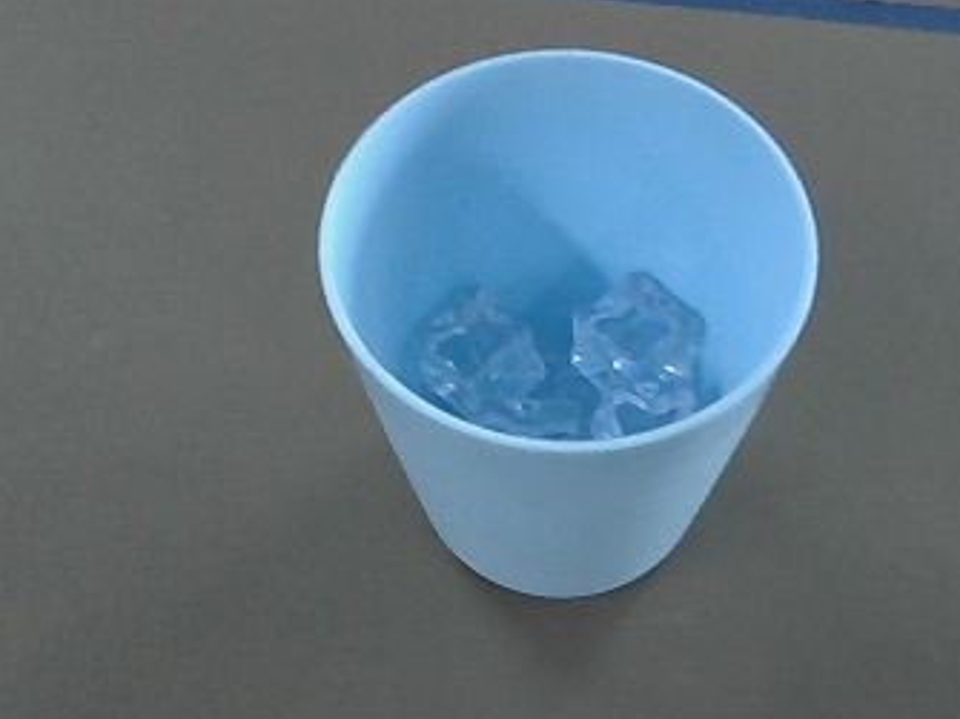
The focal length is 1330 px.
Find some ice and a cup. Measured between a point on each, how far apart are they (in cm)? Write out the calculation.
Ice: at (637, 342), depth ≈ 25.5 cm
Cup: at (528, 179), depth ≈ 24.5 cm
Gap in the image plane ≈ 3.7 cm
Depth gap = 25.5 − 24.5 = 1.0 cm
Distance = √(gap in the image plane² + depth gap²) = √(3.7² + 1.0²) = 3.8 cm
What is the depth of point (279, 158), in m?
0.321
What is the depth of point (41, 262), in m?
0.302
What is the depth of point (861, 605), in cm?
26.4
